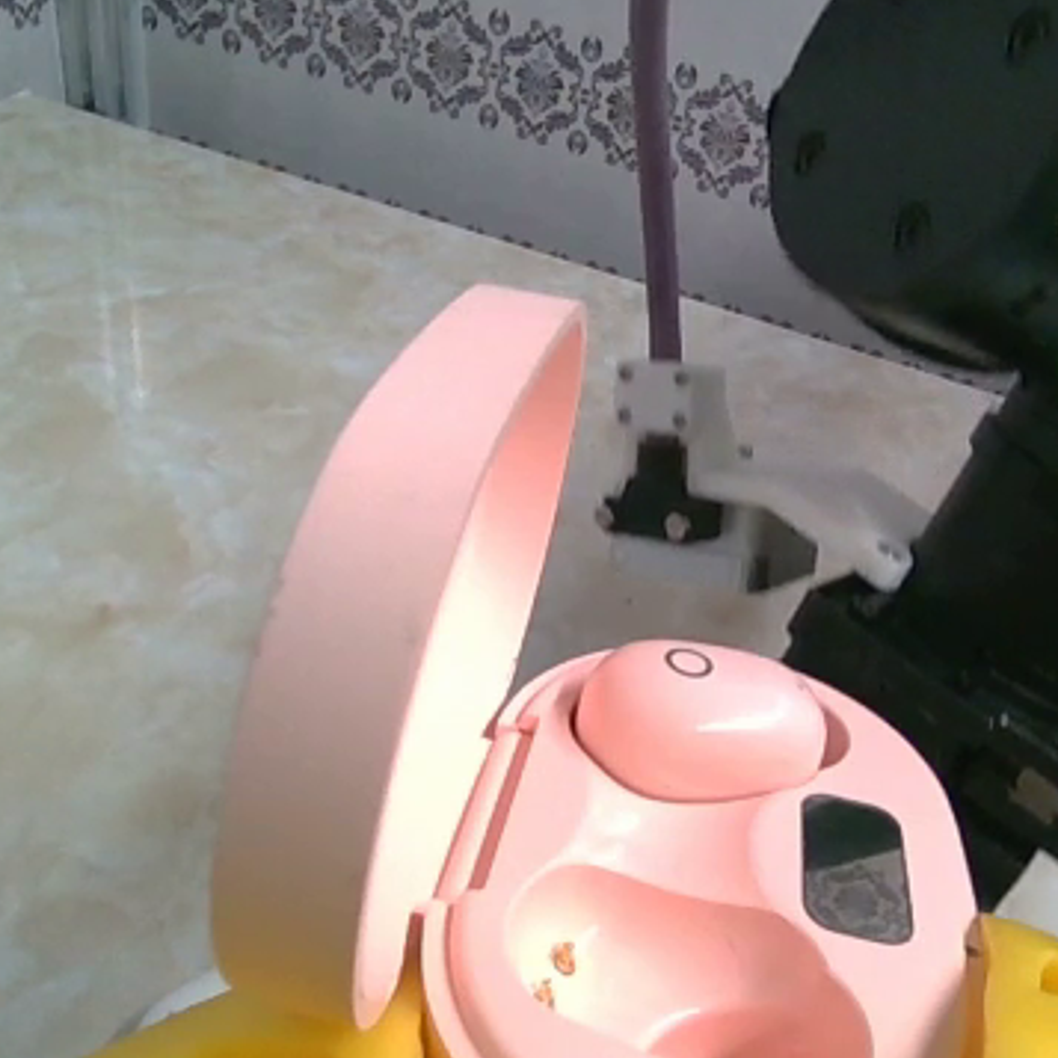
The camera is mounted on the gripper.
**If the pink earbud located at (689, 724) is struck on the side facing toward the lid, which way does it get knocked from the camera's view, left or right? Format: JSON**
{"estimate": "right"}

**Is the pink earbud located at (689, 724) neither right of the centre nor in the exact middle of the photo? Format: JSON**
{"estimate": "no"}

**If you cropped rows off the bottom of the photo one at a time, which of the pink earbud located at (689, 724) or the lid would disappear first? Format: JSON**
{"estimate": "the pink earbud"}

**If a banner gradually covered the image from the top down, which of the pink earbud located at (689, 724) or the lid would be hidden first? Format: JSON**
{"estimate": "the lid"}

